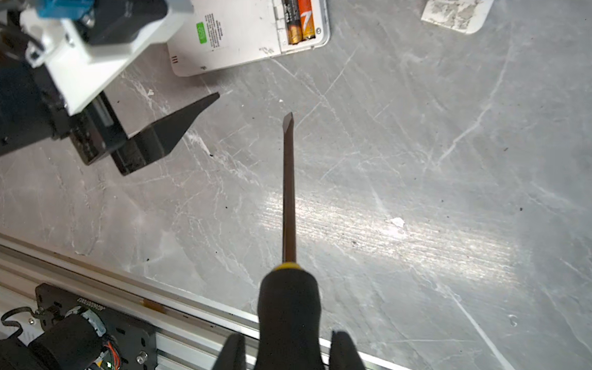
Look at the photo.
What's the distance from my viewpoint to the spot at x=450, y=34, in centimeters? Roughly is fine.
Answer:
Approximately 22 cm.
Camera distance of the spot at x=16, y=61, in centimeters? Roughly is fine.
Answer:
That's 18 cm.
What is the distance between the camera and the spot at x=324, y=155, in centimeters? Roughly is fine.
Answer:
Roughly 28 cm.
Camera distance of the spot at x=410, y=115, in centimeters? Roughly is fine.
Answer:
Looks like 25 cm.
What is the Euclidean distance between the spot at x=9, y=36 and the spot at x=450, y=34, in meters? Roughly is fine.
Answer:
0.26 m
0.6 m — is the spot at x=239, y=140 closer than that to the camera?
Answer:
Yes
